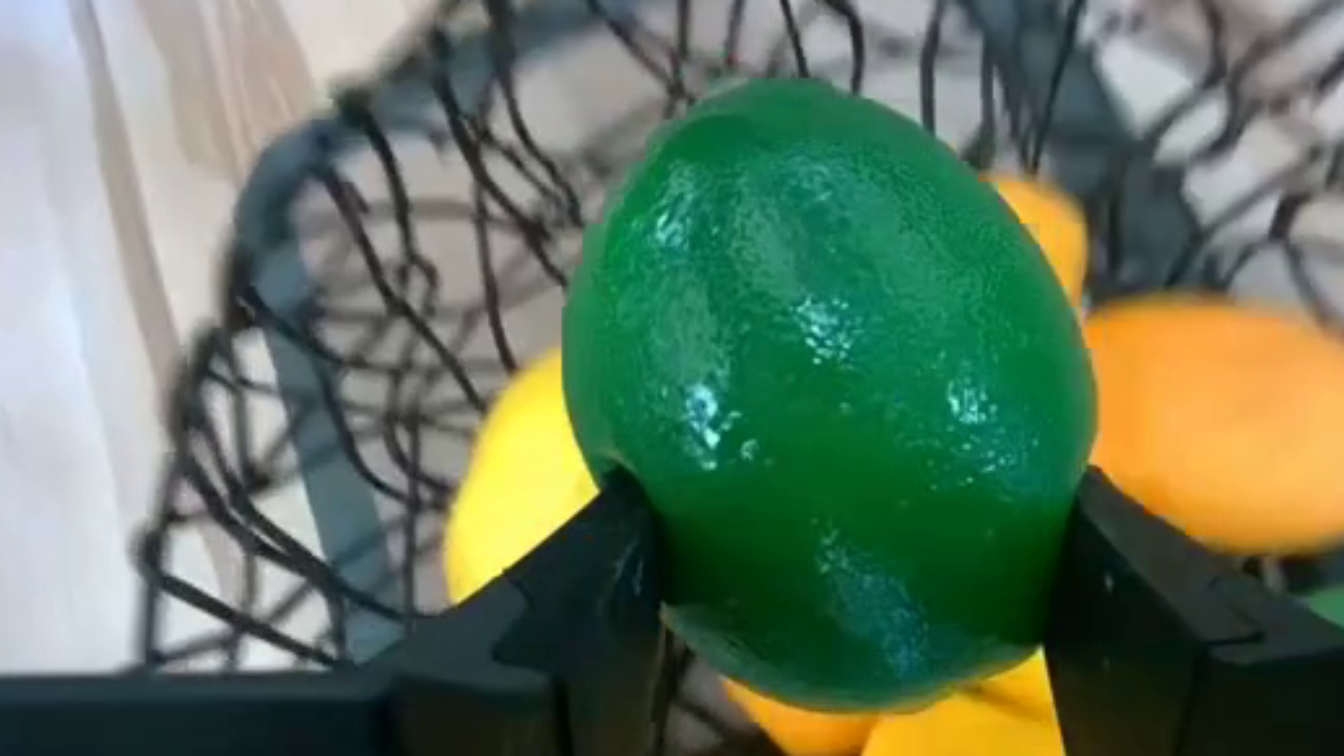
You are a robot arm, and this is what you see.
### Could you tell me the width of the green fruit at [827, 375]?
roughly 0.053 m

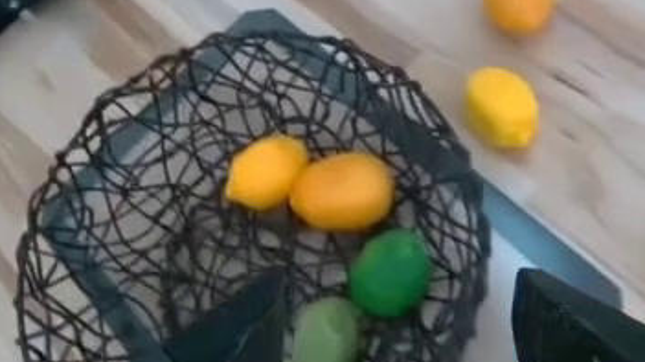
### Could you tell me the width of the yellow lemon at [269, 164]?
roughly 0.048 m

